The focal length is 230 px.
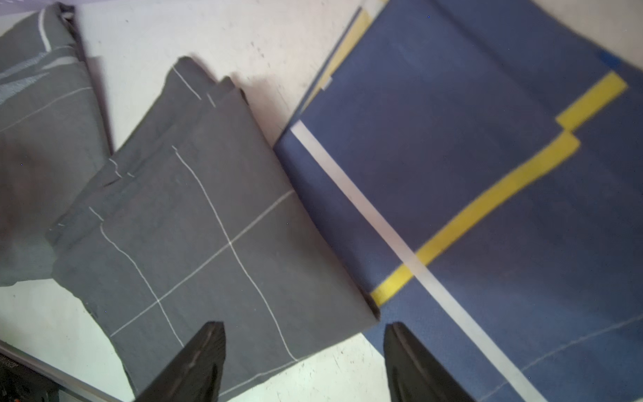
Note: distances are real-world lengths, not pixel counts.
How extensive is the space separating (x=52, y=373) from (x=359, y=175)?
1.409ft

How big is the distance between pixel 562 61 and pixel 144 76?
0.284 meters

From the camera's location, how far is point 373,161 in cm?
14.8

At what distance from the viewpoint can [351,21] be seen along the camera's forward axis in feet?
0.493

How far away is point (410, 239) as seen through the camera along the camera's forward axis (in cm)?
14.8

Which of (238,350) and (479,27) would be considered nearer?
(479,27)

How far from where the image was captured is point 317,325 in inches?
6.49

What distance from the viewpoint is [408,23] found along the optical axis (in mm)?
134

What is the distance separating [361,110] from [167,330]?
23.7 centimetres

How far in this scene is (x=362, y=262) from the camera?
0.512ft

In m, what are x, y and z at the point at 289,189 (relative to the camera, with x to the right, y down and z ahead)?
(-0.022, -0.007, 0.156)

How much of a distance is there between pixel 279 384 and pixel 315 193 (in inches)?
6.00

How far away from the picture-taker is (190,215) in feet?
0.590

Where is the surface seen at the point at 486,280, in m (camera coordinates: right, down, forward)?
(0.094, 0.042, 0.139)

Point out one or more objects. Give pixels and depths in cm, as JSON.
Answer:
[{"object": "folded grey checked pillowcase", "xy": [209, 247], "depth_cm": 17.9}]

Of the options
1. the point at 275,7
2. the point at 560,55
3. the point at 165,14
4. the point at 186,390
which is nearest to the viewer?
the point at 186,390

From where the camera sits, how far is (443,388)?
0.060m

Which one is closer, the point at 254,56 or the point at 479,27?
the point at 479,27
